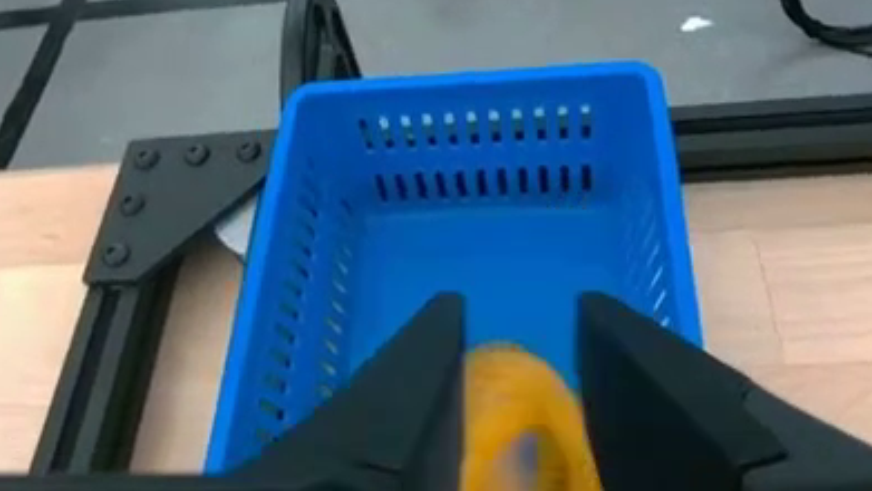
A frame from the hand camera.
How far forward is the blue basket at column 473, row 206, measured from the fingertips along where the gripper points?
The gripper's remaining advance to be level with the blue basket at column 473, row 206 is 13.7 cm.
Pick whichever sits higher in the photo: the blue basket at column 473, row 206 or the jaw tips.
The blue basket at column 473, row 206 is higher in the photo.
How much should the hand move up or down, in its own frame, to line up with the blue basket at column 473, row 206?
In the gripper frame, the vertical correction needed to align with the blue basket at column 473, row 206 is 3.5 cm down.
